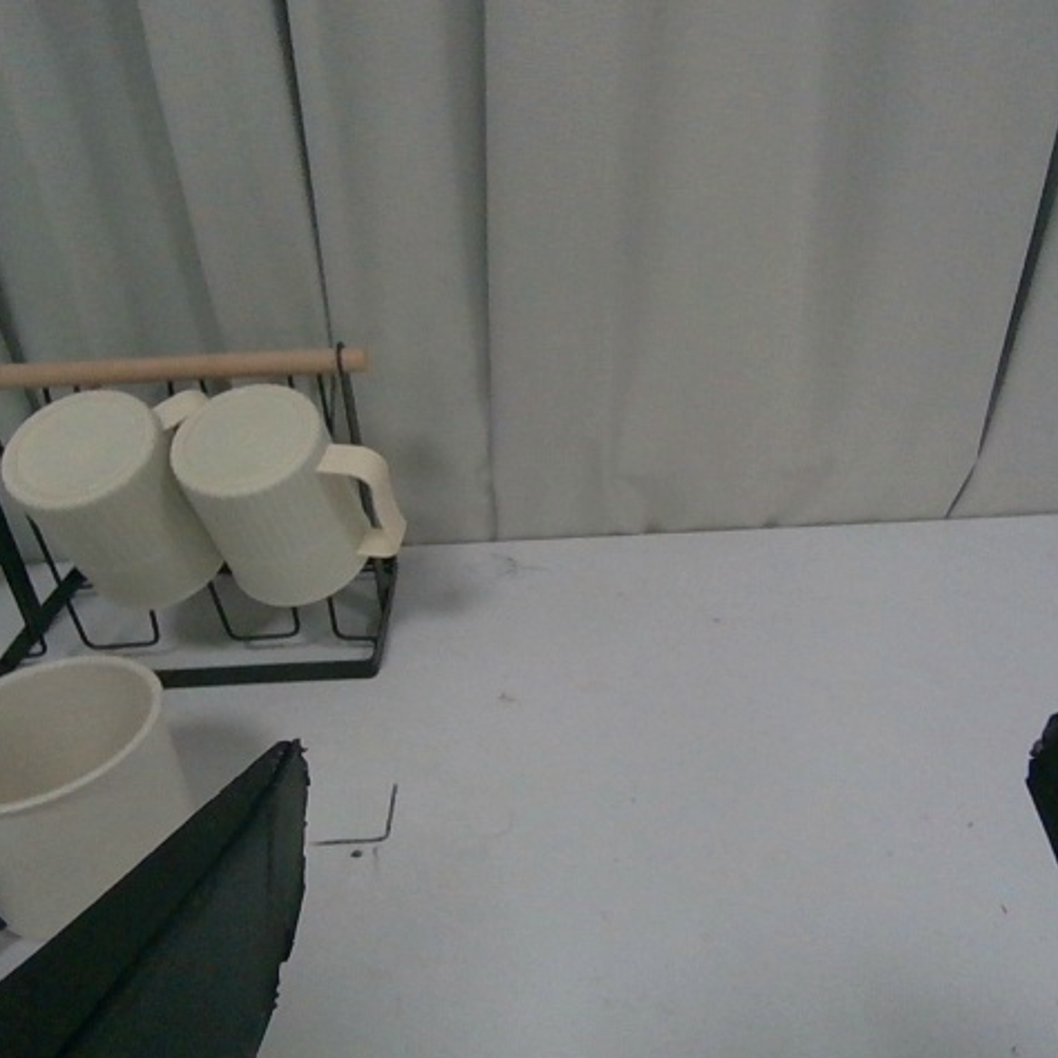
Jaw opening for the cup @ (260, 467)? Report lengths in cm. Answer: 8.2 cm
